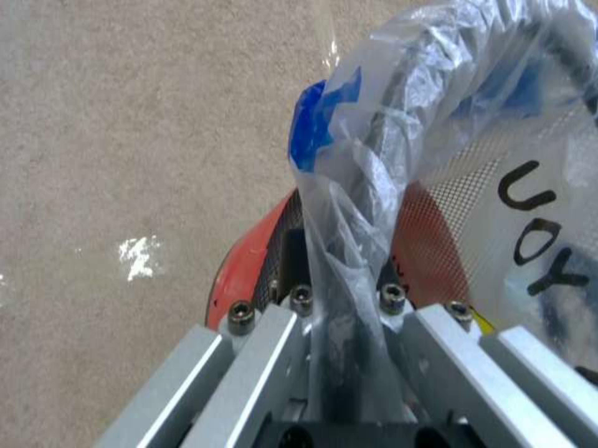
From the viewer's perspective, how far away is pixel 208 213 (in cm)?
44.0

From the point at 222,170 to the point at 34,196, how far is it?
238mm

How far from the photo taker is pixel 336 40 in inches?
22.82

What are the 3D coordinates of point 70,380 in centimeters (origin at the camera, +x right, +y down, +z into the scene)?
(-27.1, 14.2, 35.7)

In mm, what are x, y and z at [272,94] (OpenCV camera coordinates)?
(-44, -161, 513)

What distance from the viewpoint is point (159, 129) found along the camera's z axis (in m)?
0.448

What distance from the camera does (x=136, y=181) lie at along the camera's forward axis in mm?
423

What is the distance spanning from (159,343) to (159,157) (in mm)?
195

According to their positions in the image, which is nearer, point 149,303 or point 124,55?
point 149,303

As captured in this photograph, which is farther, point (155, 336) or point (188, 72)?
point (188, 72)

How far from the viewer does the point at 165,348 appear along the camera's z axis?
0.387m

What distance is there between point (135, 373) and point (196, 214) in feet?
0.561

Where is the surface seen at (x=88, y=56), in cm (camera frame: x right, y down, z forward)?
(-30.9, -18.2, 44.4)

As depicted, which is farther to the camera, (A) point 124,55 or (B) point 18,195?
(A) point 124,55

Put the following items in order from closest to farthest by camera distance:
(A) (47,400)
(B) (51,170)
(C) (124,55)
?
(A) (47,400)
(B) (51,170)
(C) (124,55)

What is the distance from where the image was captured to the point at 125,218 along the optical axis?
0.409 meters

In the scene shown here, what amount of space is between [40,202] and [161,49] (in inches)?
9.31

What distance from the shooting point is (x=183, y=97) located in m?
0.469

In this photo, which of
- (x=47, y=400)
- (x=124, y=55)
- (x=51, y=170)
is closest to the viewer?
(x=47, y=400)

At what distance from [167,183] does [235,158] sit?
10.2cm

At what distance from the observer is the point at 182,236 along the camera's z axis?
1.389 feet

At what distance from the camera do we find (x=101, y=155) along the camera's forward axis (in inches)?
16.47

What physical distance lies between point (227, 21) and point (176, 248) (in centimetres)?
30.8
